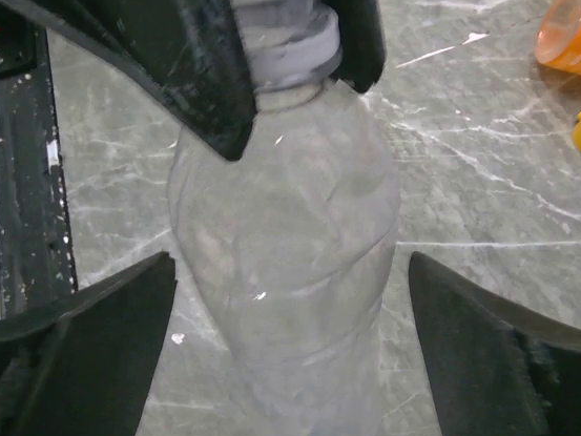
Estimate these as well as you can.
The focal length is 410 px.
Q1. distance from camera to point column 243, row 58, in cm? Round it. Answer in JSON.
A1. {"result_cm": 7}

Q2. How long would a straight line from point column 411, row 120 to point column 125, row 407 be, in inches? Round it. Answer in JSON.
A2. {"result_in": 13}

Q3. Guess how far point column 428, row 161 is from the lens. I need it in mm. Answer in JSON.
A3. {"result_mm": 350}

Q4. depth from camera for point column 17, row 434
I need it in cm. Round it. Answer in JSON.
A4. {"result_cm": 7}

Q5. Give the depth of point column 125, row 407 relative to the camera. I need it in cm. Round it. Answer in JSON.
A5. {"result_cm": 11}

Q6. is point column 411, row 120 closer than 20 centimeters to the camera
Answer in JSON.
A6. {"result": false}

